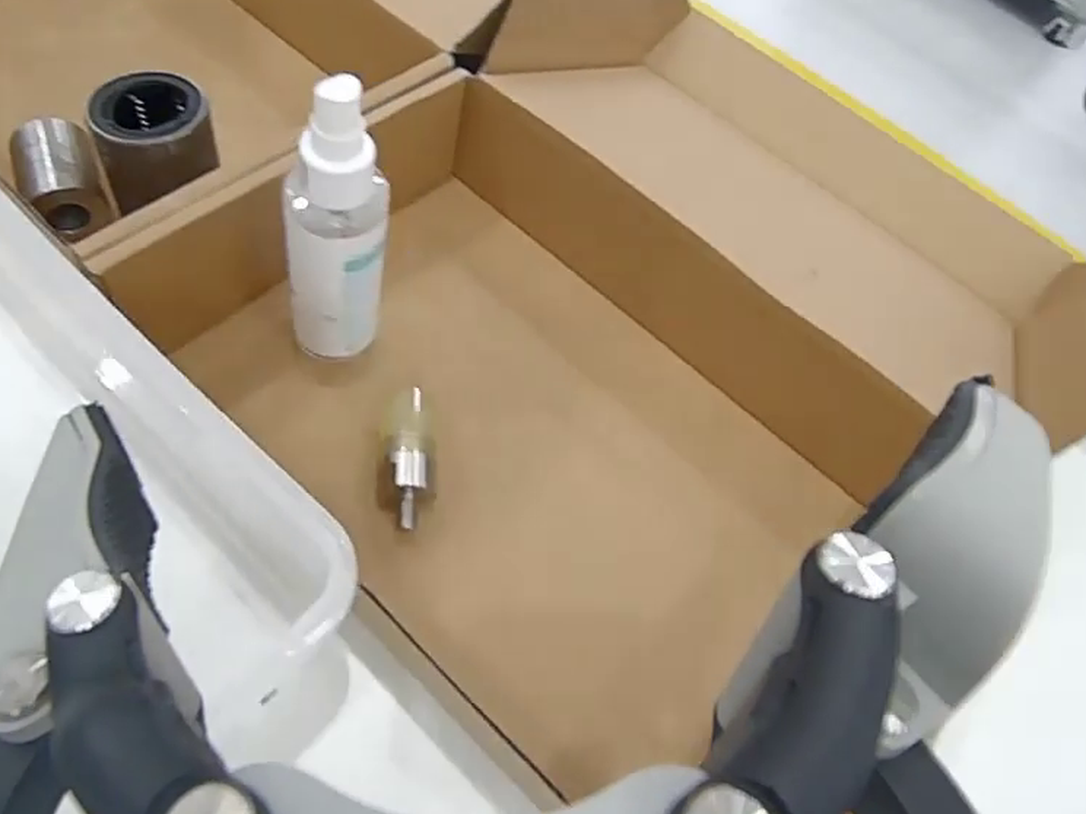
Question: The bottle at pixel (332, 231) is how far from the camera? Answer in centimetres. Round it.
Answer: 26 centimetres.

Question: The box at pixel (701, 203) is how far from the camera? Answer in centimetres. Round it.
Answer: 35 centimetres.

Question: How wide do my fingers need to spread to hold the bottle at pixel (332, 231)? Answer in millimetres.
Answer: 38 millimetres.

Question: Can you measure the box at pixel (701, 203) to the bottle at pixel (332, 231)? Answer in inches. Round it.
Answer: 8 inches.

